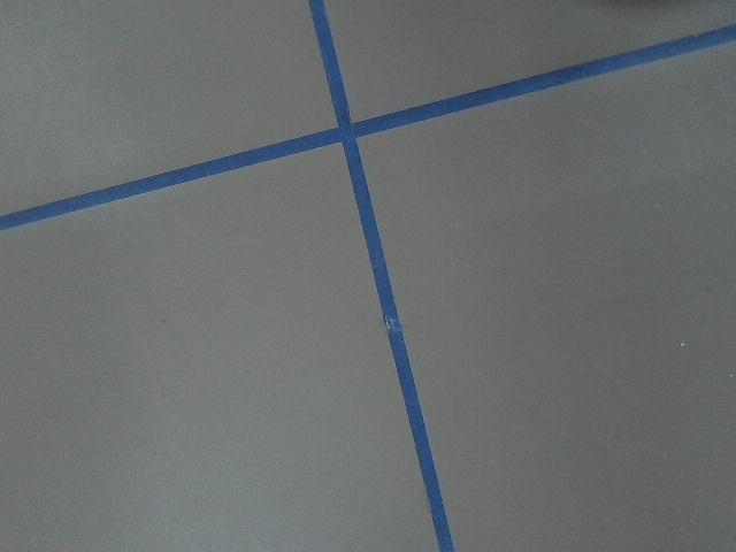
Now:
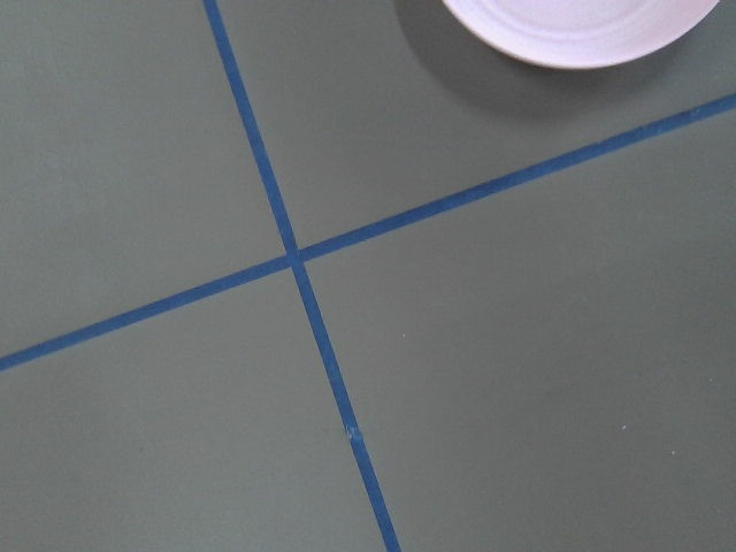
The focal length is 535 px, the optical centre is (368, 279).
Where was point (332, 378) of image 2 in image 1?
[375, 266]
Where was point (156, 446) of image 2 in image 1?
[179, 322]
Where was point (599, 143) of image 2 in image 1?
[695, 35]
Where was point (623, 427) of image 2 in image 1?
[680, 345]
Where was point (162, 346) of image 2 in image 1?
[194, 215]
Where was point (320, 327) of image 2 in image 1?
[367, 210]
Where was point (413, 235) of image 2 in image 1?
[479, 118]
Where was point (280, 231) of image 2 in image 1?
[333, 101]
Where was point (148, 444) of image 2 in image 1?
[170, 319]
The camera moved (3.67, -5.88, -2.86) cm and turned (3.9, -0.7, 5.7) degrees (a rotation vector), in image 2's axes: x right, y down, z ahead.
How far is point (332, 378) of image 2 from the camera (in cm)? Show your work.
Same point in image 1: (375, 266)
Lens distortion: small
With the camera's turn undone = (375, 266) rotated by (-3.9, 0.7, -5.7) degrees = (382, 301)
Parallax in y = 301 - 378 = -77 px
Pixels from centre = 301 - 279 = 22 px
Depth = (focal length * move down - pixels from centre * move ahead) / parallax = (535 * (-5.88) - 22 * (-2.86)) / (-77) = (-3145.8 - (-62.92)) / (-77) = -3082.88 / (-77) = 40.0 cm
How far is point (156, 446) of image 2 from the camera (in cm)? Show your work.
Same point in image 1: (179, 322)
Lens distortion: small
With the camera's turn undone = (179, 322) rotated by (-3.9, 0.7, -5.7) degrees = (192, 377)
Parallax in y = 377 - 446 = -69 px
Pixels from centre = 377 - 279 = 98 px
Depth = (focal length * move down - pixels from centre * move ahead) / parallax = (535 * (-5.88) - 98 * (-2.86)) / (-69) = (-3145.8 - (-280.28)) / (-69) = -2865.52 / (-69) = 41.5 cm
